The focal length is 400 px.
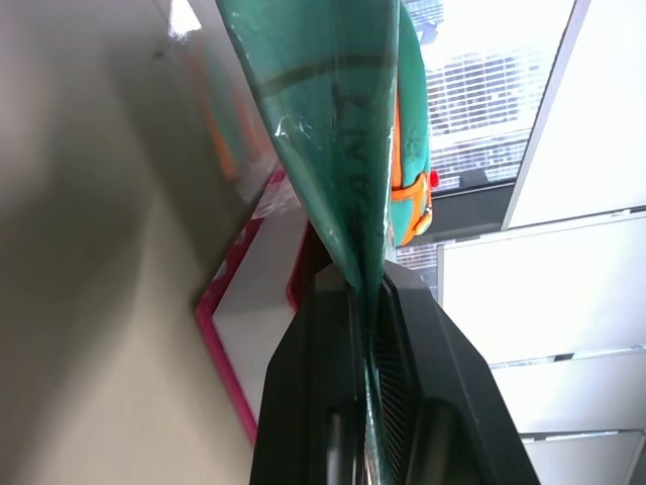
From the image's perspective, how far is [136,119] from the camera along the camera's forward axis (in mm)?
111

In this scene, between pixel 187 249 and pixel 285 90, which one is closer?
pixel 285 90

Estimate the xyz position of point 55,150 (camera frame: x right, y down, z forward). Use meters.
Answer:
(-0.057, -0.020, 0.083)

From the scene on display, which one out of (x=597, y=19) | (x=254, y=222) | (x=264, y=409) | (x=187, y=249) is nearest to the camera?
(x=264, y=409)

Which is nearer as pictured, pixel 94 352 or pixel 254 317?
pixel 94 352

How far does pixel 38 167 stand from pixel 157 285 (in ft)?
0.141

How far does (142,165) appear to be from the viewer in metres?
0.110

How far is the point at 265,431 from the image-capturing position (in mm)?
60

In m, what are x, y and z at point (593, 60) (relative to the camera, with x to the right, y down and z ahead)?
(0.573, -0.393, 0.837)

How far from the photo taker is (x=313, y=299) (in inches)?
2.98

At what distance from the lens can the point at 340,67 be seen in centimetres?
8.1

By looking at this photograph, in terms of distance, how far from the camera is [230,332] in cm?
13.0

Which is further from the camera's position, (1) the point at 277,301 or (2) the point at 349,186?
(1) the point at 277,301

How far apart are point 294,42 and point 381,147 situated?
0.027 m

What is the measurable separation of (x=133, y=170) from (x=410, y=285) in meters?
0.079

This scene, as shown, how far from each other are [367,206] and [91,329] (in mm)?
65

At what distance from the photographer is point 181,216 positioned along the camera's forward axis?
4.97 inches

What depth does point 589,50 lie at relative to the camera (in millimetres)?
826

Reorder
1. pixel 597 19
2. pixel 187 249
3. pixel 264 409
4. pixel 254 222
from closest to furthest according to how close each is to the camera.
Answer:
pixel 264 409 → pixel 187 249 → pixel 254 222 → pixel 597 19

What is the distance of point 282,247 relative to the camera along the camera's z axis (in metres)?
0.157

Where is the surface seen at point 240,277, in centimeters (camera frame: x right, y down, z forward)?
(-3.0, 1.2, 14.5)

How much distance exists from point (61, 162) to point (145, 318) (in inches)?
1.68
